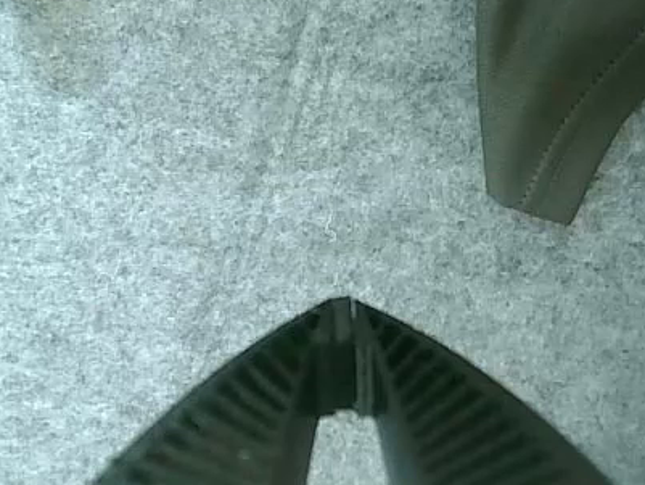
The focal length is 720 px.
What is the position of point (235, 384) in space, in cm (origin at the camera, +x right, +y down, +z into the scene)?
(-1.2, 2.0, 10.8)

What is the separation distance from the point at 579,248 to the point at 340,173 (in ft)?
0.27

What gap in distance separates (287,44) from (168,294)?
9.0cm

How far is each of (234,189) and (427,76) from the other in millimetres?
70

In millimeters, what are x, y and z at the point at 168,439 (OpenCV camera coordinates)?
(-19, 25, 97)

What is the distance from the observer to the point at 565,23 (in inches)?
7.45

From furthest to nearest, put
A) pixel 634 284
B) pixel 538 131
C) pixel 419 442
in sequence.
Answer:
1. pixel 634 284
2. pixel 538 131
3. pixel 419 442

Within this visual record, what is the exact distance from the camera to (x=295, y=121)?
0.738ft

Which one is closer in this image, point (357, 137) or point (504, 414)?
point (504, 414)

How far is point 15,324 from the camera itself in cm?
25.4

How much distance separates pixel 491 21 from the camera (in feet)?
0.65

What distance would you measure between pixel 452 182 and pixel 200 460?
151 millimetres

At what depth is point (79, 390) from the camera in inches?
10.18

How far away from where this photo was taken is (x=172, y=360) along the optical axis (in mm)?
252

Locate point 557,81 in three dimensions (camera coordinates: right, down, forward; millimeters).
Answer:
(66, -46, 198)

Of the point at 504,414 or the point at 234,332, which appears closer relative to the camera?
the point at 504,414

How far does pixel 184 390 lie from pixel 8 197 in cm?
8.4

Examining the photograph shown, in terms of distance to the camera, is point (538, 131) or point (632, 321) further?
point (632, 321)

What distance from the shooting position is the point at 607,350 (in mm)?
237

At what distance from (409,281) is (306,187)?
4.5 cm

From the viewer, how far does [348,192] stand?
229 mm

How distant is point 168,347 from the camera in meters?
0.25

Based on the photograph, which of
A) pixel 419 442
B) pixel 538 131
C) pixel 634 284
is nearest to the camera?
pixel 419 442
